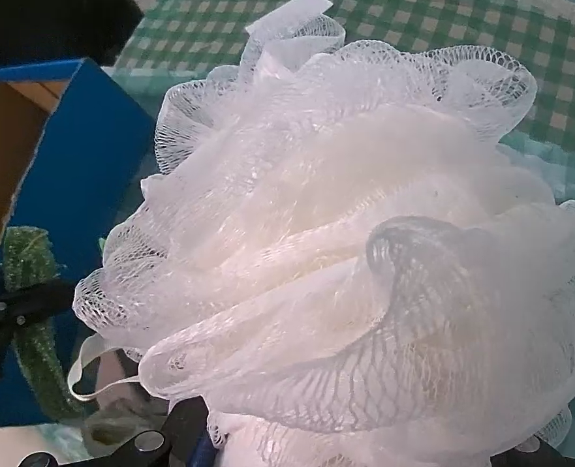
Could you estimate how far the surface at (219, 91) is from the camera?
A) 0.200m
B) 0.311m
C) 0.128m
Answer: C
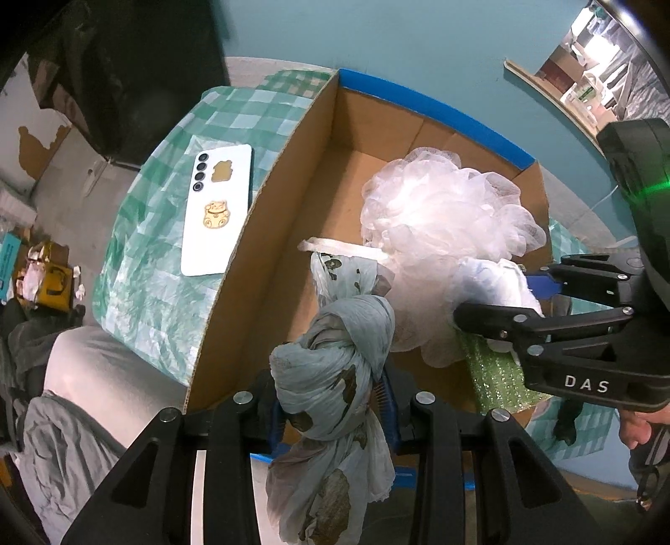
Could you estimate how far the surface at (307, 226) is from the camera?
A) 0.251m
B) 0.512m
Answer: A
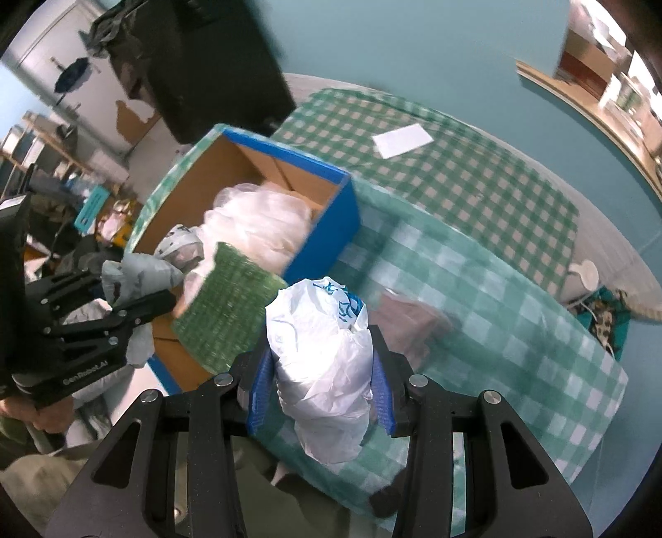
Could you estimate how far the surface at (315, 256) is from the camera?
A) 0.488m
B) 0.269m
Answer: B
